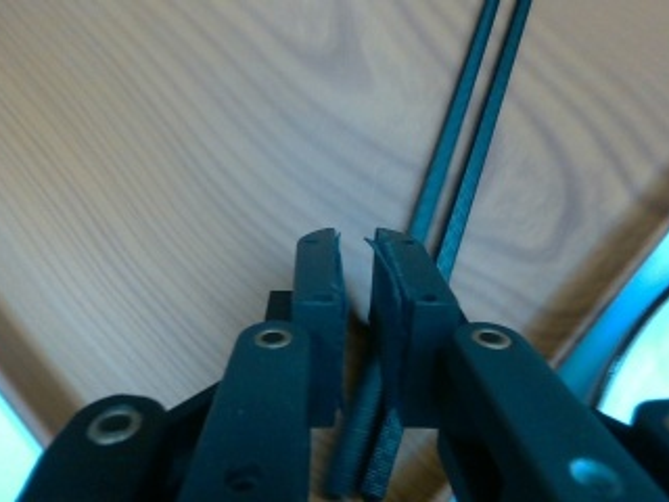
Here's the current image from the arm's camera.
- Roughly how much farther back than pixel 17,74 is pixel 571,101? Answer in centimeters.
= 2.6
- Roughly how much farther back than pixel 5,360 is pixel 199,59? Answer in centimeters.
= 3.5
- Using depth, how far is pixel 17,74 from pixel 5,360? Answer in centimeters.
= 7.9
- In this photo, does the black chopsticks near 477,155 lie less than 30 centimetres from the point the shot was taken from? Return a boolean.
= True
- please estimate depth for pixel 636,266
Answer in centimeters.
= 12.3
- Report the depth value at pixel 116,145. Answer in centimeters.
= 11.9
- How far does pixel 272,44 lie from the point of view of this shot? Answer in centimeters.
= 13.5
